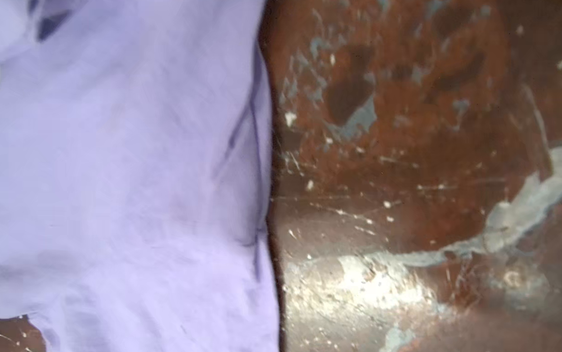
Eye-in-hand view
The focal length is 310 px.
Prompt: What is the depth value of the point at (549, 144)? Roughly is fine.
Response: 9 centimetres.

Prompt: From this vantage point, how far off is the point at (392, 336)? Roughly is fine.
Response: 12 centimetres.

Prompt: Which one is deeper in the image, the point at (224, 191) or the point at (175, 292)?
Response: The point at (175, 292).

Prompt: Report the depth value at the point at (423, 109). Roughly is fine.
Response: 10 centimetres.

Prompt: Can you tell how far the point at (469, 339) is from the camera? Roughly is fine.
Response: 11 centimetres.

